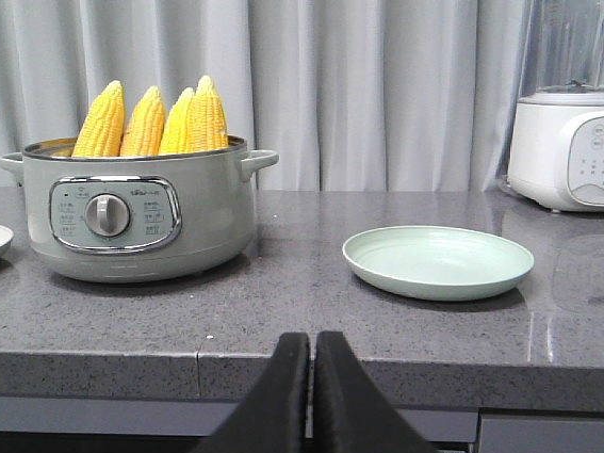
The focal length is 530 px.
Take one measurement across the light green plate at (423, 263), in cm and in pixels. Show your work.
Physical span ≈ 18.5 cm
Edges: (348, 263), (533, 263)
Span in the image = 533 − 348 = 185 px
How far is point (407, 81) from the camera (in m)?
0.977
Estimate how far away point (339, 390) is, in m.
0.090
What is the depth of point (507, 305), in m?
0.506
